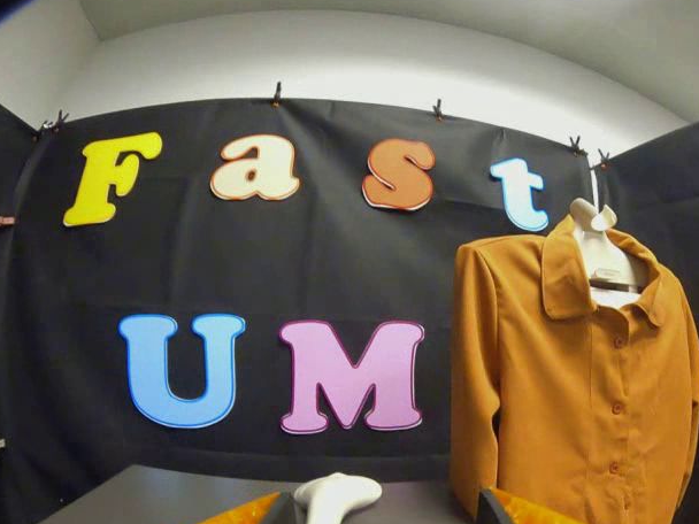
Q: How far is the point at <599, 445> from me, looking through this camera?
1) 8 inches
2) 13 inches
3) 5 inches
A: 2
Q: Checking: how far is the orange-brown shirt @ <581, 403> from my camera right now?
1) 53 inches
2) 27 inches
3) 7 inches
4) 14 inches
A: 4
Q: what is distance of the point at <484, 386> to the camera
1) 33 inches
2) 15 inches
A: 2
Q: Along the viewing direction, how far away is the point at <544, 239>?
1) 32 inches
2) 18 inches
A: 2
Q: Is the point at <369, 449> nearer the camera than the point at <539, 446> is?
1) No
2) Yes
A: 1
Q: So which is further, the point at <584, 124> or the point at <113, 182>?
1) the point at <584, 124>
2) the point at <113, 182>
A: 1
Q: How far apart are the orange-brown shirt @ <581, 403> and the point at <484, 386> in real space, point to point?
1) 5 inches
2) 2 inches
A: 1
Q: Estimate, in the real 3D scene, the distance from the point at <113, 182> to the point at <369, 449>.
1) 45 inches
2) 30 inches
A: 1
